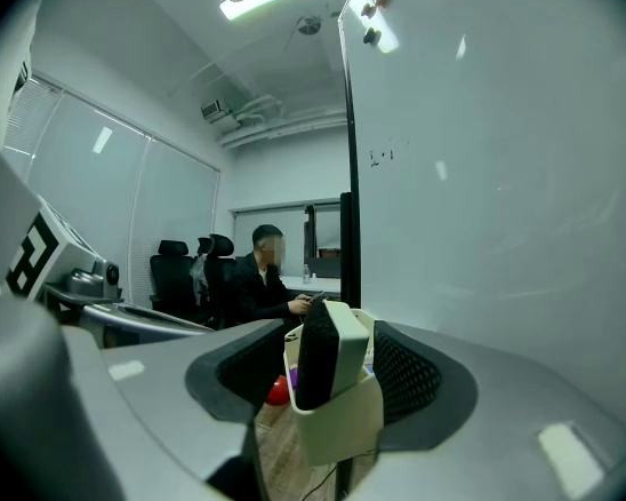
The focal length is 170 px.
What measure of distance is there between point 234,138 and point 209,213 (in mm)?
1194

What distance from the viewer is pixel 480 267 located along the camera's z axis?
74mm

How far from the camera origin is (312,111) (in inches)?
73.96

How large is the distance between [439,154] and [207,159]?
295.3 cm

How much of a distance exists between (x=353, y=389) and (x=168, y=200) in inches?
99.26

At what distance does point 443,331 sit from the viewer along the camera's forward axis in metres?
0.097

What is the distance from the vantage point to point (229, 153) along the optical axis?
253.4 cm

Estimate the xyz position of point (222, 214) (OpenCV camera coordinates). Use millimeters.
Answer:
(-1440, -553, 2550)

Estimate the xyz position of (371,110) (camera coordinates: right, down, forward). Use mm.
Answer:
(73, -181, 176)

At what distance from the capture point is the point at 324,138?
2.203 meters

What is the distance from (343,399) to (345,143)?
2597mm

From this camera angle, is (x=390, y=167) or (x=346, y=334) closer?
(x=346, y=334)

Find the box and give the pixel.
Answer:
(338, 427)

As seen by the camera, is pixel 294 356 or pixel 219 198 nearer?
pixel 294 356

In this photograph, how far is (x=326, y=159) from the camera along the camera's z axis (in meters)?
2.207

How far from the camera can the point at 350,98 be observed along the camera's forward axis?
23.2 cm

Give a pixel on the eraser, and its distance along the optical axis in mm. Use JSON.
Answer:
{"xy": [332, 354], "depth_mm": 89}

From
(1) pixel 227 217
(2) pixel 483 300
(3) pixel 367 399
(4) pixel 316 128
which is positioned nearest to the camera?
(2) pixel 483 300

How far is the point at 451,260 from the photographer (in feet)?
0.308
